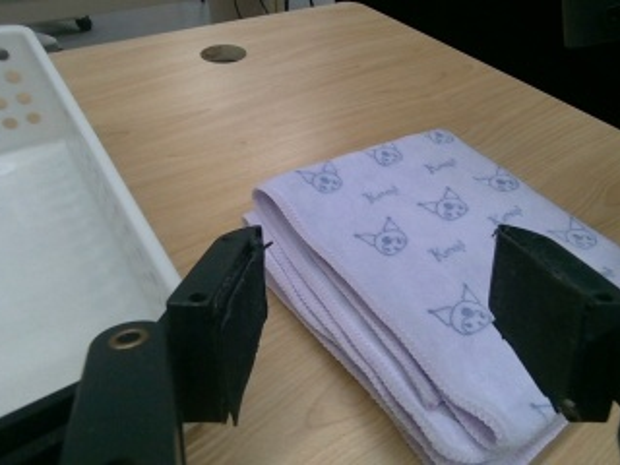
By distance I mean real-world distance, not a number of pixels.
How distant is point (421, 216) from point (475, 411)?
12.1 cm

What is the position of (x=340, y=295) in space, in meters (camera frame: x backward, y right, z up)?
(-0.214, 0.016, -0.032)

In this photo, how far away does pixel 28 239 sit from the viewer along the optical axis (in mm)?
266

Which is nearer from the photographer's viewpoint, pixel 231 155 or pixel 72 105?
pixel 72 105

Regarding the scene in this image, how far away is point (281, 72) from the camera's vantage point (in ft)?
1.426

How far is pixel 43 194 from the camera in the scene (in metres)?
0.295

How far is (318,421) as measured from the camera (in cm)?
19.2

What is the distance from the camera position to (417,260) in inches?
8.82

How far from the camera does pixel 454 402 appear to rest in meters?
0.165

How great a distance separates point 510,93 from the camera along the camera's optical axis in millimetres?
418

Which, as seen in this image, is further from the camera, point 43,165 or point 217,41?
point 217,41

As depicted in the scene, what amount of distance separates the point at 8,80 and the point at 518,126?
40.5 cm

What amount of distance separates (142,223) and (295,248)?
9.1 cm

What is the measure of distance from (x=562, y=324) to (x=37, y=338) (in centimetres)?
23.7

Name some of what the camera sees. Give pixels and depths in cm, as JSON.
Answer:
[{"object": "towel", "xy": [429, 252], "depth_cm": 22.8}]

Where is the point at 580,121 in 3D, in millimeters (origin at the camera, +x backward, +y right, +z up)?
(-384, 258, 107)

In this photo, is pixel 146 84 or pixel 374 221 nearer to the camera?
pixel 374 221

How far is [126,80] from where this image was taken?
0.416m
